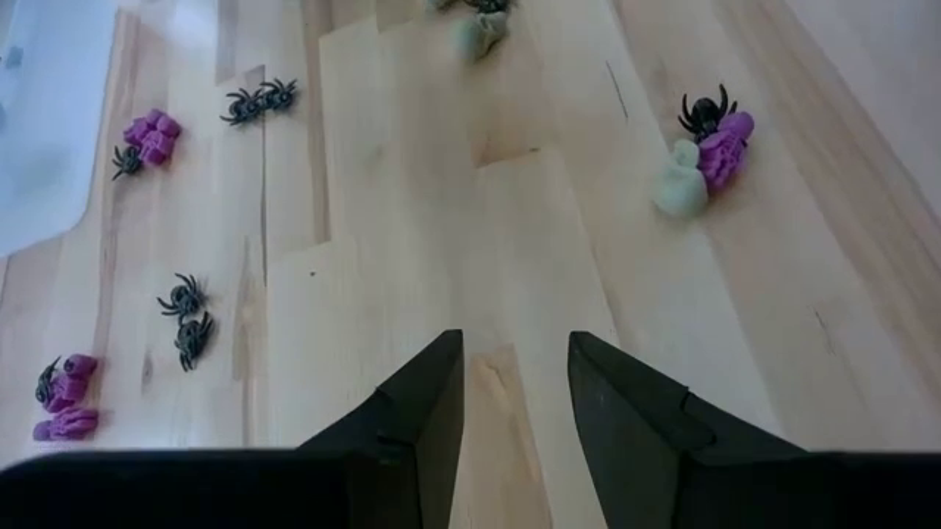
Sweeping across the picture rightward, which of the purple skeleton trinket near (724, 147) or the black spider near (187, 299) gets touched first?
The black spider.
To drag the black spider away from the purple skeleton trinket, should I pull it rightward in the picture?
No.
